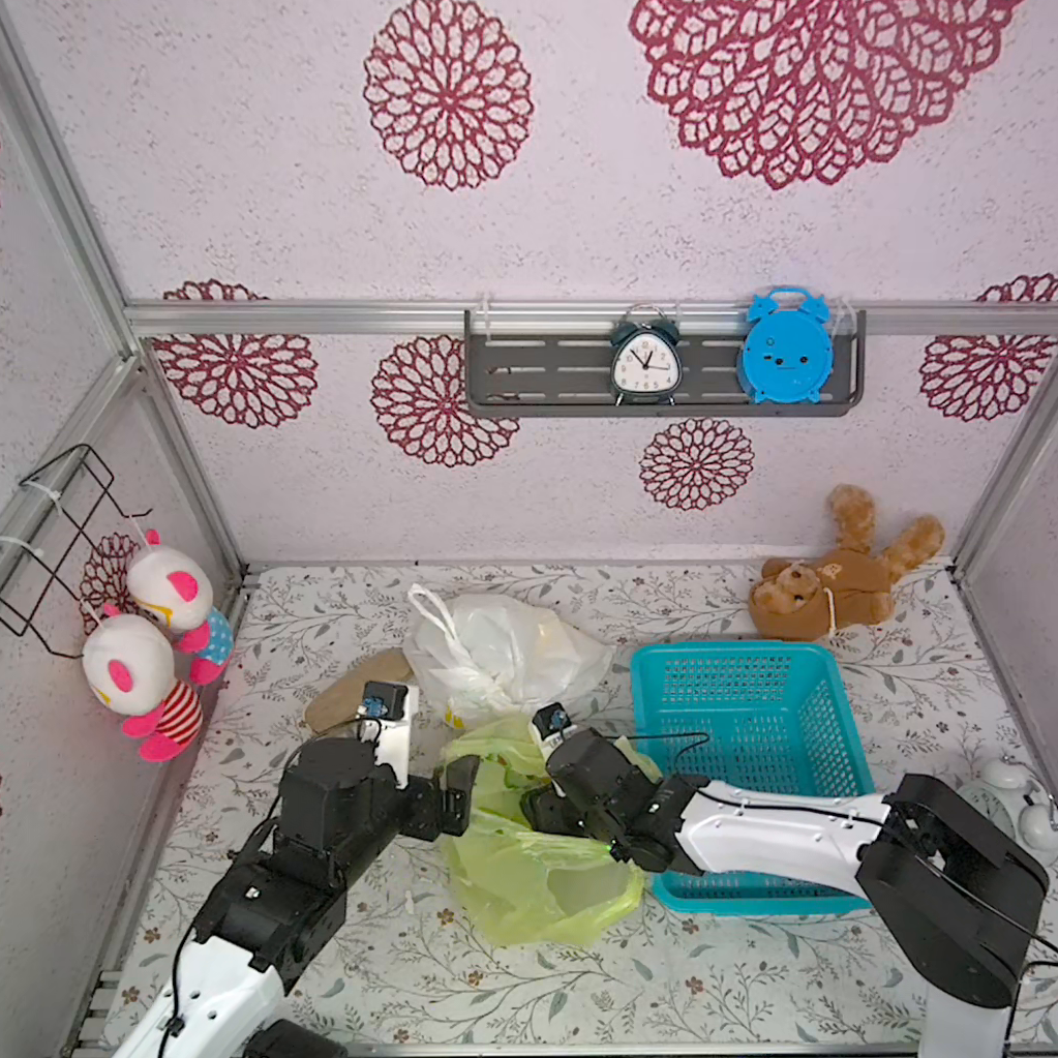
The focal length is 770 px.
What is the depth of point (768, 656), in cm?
110.8
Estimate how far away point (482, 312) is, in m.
0.929
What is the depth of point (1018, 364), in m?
1.022
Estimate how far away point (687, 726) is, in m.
1.053
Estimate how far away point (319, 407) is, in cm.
106.9
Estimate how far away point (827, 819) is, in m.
0.546
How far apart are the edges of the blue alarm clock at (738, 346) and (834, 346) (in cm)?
11.2
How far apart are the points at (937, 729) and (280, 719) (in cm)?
89.5
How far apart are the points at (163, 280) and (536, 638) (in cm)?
62.9
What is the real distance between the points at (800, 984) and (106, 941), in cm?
80.4
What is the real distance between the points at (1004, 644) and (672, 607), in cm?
51.8
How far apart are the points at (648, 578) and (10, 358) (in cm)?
85.3
